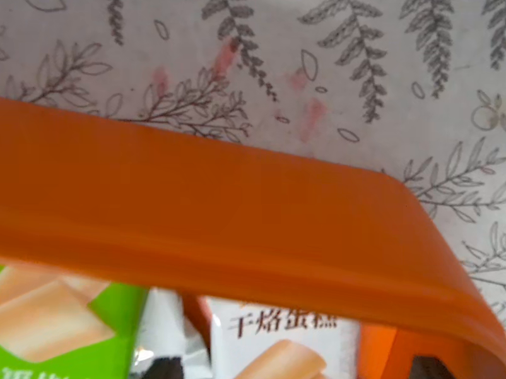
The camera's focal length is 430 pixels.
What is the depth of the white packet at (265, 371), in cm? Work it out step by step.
True span ~ 4.3 cm
Edge pixels: (213, 368), (355, 378)
Span in the image = sqrt((355 - 213)**2 + (378 - 368)**2) = 142 px
Distance = focal length * true span / span in the image = 430 * 4.3 / 142 = 13.0 cm
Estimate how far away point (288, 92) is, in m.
0.118
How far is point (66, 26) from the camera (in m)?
0.110
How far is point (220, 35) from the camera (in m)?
0.112
